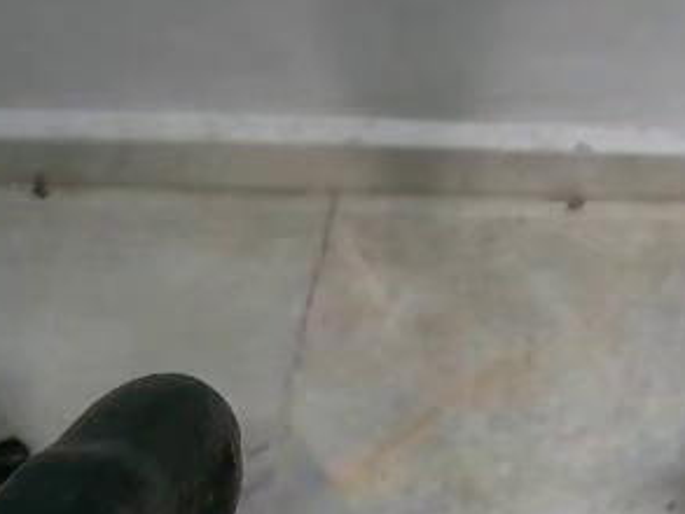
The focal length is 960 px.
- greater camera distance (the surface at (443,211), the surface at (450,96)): the surface at (443,211)
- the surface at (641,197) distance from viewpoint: 70.4 centimeters
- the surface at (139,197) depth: 74.2 centimeters
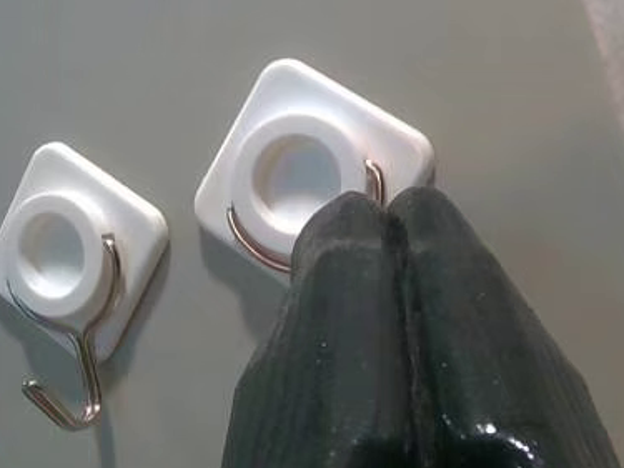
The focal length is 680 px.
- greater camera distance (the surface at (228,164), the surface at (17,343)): the surface at (17,343)
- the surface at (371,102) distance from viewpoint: 14.2 centimeters
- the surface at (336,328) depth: 6.7 centimeters
